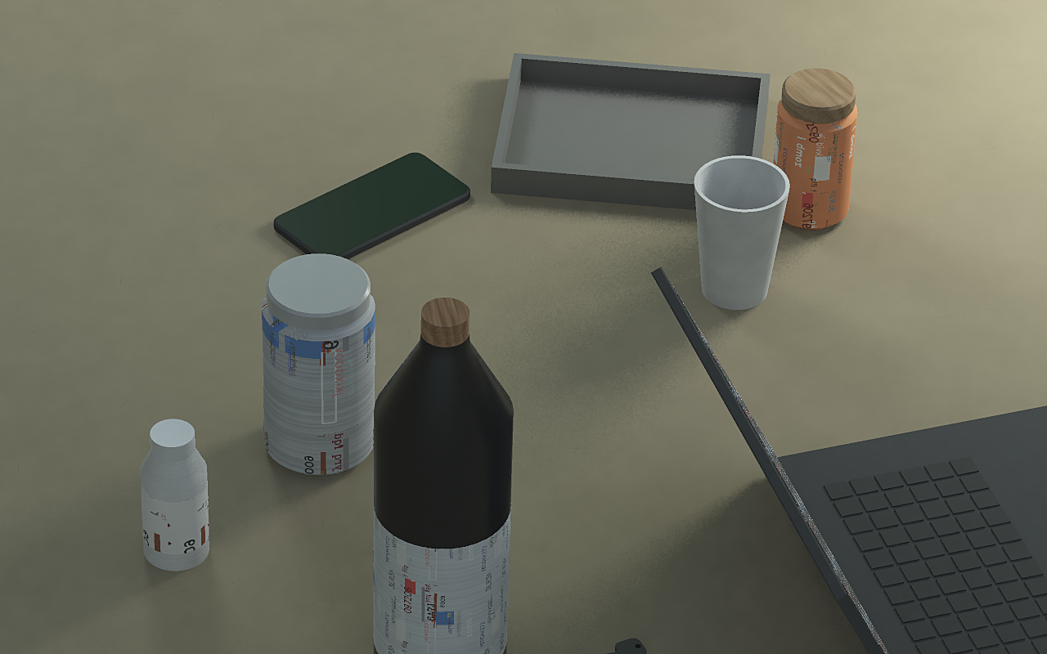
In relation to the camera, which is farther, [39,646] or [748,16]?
[748,16]

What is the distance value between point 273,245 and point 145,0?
0.350 m

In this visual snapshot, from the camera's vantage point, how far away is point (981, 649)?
2797 mm

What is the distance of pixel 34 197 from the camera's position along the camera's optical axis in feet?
10.471

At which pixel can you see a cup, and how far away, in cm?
(739, 228), 304.5 cm

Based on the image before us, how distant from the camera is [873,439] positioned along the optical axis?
2968 mm

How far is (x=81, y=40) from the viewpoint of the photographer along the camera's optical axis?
3.360 metres

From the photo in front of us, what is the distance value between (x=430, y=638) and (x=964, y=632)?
1.229 feet

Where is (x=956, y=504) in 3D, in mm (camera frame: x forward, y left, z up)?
(2912, -302, -124)

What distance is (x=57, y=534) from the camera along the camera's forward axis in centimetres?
288.5

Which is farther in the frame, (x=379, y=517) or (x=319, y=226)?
(x=319, y=226)

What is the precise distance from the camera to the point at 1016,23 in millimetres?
3412

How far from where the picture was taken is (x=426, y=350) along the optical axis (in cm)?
259.0

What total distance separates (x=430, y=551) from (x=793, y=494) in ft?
0.798

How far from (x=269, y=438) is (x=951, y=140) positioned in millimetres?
657

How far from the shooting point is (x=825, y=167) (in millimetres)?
3140

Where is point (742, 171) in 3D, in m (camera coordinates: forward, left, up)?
(3.092, -0.162, 0.115)
